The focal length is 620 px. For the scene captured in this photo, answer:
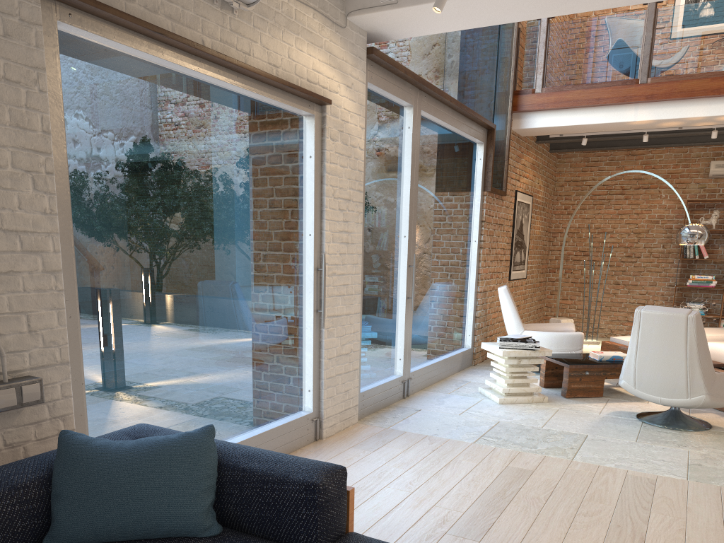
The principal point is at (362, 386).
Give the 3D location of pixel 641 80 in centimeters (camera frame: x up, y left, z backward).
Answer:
(342, -312, -688)

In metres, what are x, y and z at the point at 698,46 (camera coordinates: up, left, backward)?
(3.65, -3.61, -6.61)

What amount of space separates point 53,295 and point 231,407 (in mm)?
1394

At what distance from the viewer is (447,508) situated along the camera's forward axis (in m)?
3.37

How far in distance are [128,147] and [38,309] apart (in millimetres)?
903

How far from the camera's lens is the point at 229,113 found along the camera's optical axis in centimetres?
336

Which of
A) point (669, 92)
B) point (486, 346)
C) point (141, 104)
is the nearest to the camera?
point (141, 104)

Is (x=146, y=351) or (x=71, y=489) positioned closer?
(x=71, y=489)

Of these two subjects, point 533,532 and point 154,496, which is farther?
point 533,532

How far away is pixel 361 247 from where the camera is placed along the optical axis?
466 cm

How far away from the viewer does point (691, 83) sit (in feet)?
21.8

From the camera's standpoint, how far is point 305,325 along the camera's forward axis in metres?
4.29

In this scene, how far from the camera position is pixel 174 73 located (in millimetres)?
2995

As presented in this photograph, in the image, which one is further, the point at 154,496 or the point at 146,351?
the point at 146,351

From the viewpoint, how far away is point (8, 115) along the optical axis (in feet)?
7.29

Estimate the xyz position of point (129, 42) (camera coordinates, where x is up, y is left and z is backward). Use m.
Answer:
(1.49, 1.01, -2.67)

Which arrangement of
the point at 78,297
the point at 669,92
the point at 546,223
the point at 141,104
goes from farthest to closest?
1. the point at 546,223
2. the point at 669,92
3. the point at 141,104
4. the point at 78,297

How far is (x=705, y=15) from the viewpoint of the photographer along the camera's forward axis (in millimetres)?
6532

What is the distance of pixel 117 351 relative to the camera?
290 centimetres

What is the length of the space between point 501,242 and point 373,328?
3.45m

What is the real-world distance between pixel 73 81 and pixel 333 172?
1931mm

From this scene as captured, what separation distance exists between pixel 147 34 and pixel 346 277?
6.90ft

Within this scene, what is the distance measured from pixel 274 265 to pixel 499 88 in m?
4.58
